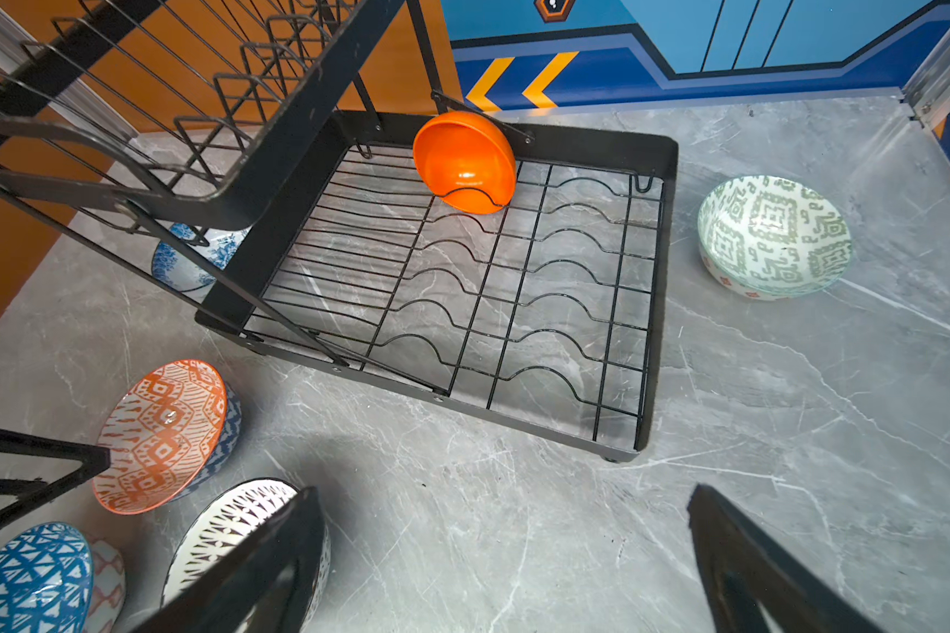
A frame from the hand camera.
How far do the arm's fingertips sit from the orange bowl at pixel [461, 148] in cm? Spell it out.
thirty-five centimetres
What distance lies between the orange-white patterned bowl at pixel [162, 429] and the tips of the gripper in cm? Spell it out.
forty-two centimetres
Give me the fingertip distance to the dish rack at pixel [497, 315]. Answer in cm. Spell it out.
twenty-eight centimetres
